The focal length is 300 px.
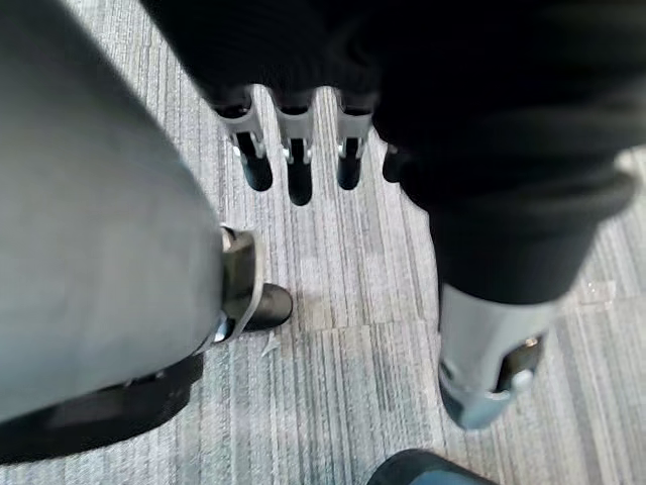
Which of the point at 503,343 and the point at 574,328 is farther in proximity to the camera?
the point at 574,328

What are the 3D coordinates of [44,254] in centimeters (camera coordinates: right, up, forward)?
(-6.2, -0.1, 6.6)

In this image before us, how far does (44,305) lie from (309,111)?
0.108 meters

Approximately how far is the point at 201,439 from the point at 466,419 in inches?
15.49

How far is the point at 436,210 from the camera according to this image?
62mm

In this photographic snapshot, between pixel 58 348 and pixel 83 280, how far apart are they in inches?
0.62

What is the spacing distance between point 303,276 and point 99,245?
1.254ft

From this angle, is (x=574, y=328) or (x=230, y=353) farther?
(x=574, y=328)

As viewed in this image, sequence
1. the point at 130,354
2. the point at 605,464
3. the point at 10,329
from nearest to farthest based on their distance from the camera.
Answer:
the point at 10,329
the point at 130,354
the point at 605,464

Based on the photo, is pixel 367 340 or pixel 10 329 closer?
pixel 10 329

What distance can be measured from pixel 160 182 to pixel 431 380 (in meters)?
0.467

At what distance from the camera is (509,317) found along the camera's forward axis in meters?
0.064

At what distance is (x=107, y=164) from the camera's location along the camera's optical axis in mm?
79

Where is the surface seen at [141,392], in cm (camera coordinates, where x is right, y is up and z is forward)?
(-5.5, -4.1, 8.8)

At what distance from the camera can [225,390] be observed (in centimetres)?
39.7

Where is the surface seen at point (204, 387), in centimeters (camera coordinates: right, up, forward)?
(-16.3, -17.5, 39.2)

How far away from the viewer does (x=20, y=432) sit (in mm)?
61

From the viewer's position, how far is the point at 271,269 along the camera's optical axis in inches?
17.64

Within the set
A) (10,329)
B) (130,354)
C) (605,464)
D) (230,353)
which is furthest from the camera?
(605,464)

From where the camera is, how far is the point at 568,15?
38 mm

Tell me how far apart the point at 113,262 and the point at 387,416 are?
439 mm

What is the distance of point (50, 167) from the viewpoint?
0.066 m

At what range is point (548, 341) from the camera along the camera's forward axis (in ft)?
1.723
